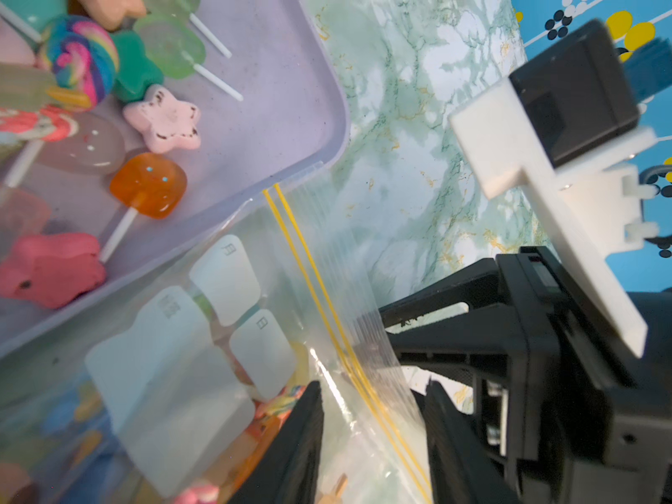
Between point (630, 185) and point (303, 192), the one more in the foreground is point (630, 185).
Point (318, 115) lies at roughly 0.162 m from the camera.
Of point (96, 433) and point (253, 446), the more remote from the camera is point (253, 446).
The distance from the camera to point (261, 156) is 0.144 m.
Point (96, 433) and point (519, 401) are 0.117 m apart.
